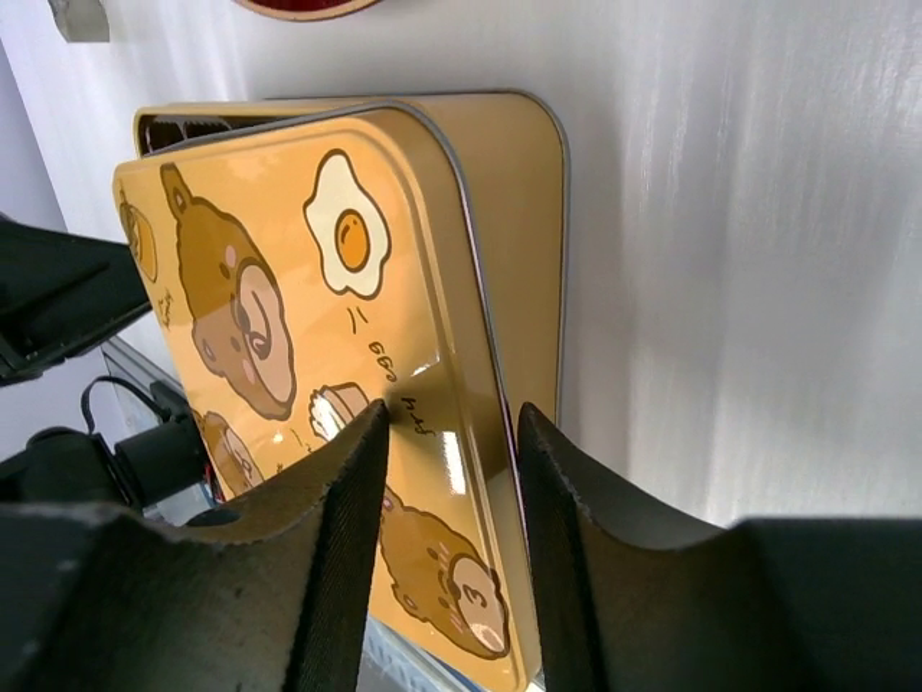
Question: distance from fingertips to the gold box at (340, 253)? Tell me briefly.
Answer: The gap between the jaw tips and the gold box at (340, 253) is about 5.0 cm.

